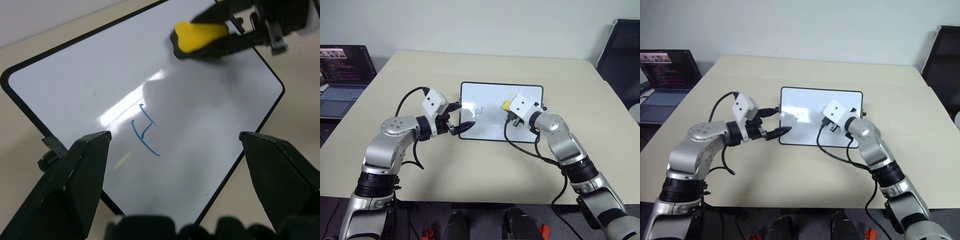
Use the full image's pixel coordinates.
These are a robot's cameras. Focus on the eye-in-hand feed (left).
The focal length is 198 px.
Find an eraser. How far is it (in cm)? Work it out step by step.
Pixel: (200, 36)
Edge pixels: (177, 37), (222, 37)
Size in pixels = 222 - 177 = 45 px
Actual size ≈ 4.7 cm
Distance = focal length · actual size / size in pixels = 198 · 4.7 / 45 = 20.7 cm
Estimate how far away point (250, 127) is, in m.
0.235
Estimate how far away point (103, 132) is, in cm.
10.0
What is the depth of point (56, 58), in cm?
15.4
